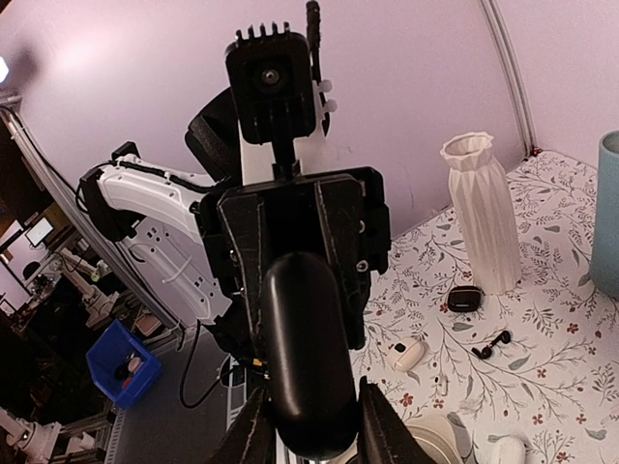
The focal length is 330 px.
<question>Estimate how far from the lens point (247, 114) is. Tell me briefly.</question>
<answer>In this image, the depth of point (247, 114) is roughly 0.137 meters.</answer>
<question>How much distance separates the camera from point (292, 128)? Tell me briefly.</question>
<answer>In this image, the depth of point (292, 128) is roughly 0.144 meters.</answer>
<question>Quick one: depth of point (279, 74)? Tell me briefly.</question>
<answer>Point (279, 74) sits 0.127 meters from the camera.</answer>
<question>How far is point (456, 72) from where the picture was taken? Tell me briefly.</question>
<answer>From where the picture was taken, point (456, 72) is about 0.616 meters away.</answer>
